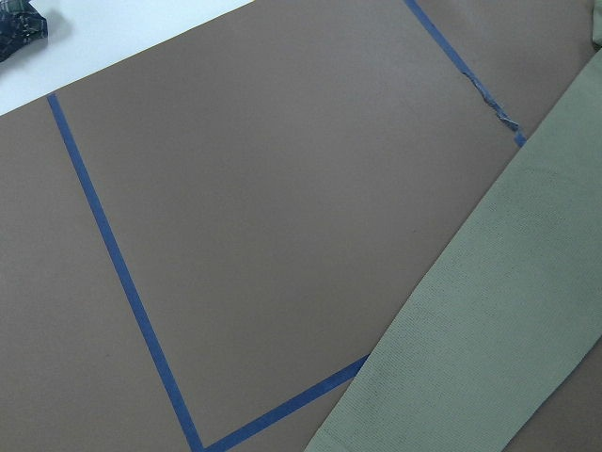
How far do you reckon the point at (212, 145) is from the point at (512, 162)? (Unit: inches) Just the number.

11.7

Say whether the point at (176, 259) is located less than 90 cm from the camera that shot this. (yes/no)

Yes

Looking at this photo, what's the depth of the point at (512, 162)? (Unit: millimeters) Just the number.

426

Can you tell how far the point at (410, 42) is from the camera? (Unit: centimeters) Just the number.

47.3

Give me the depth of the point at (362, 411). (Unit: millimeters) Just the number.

362

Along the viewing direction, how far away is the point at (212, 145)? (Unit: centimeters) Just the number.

44.2

